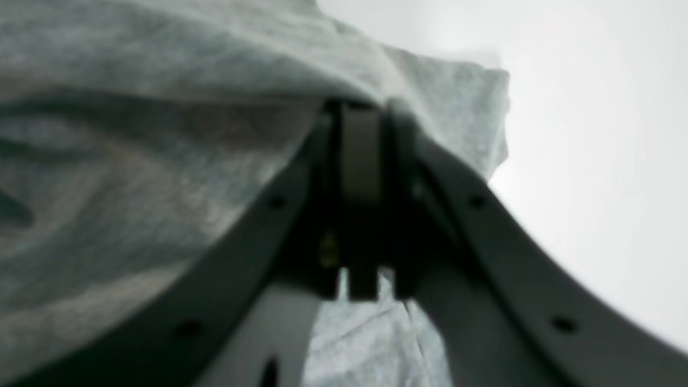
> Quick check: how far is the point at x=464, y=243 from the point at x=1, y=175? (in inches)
approx. 5.4 in
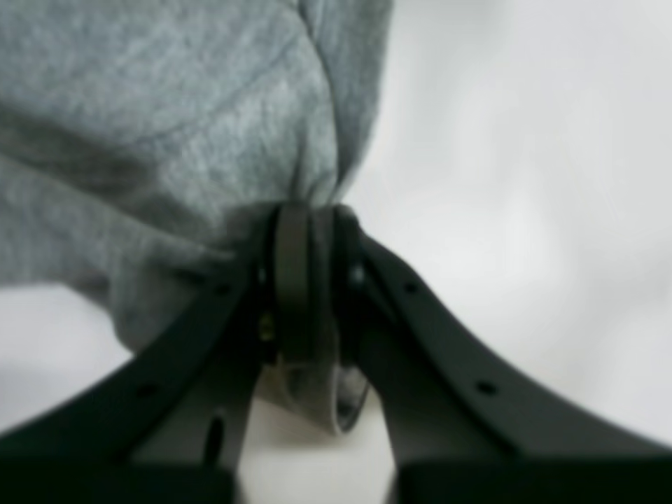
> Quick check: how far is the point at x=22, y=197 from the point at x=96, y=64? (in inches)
approx. 1.7 in
